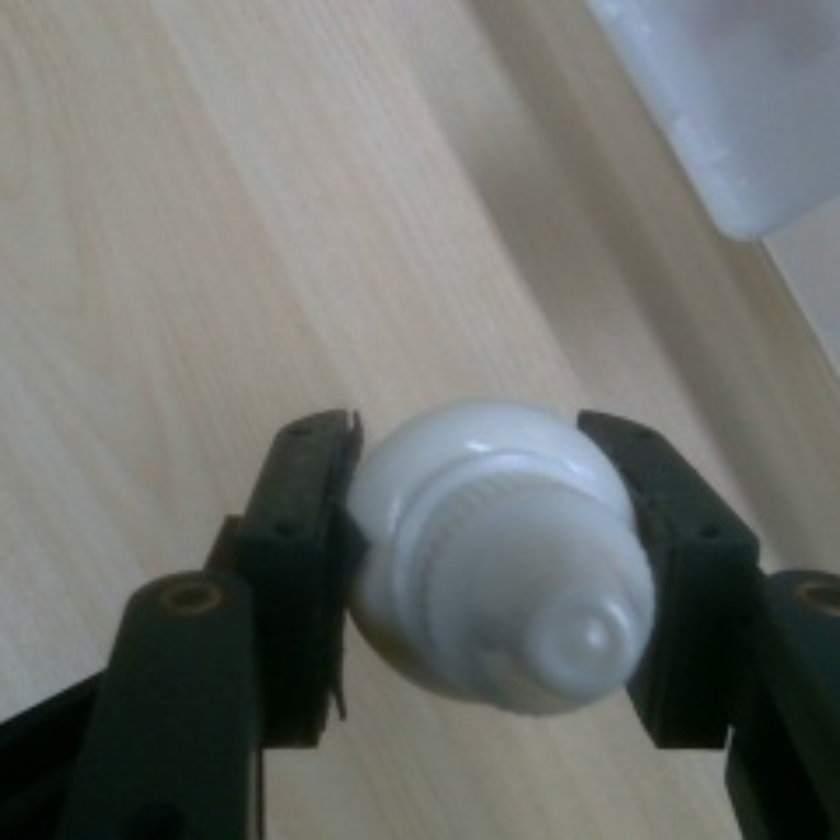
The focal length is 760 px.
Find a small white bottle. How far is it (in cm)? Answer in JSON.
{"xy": [502, 593], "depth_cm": 6.7}
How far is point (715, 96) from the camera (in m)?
0.126
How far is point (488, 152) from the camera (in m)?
0.181
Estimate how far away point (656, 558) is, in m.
0.078
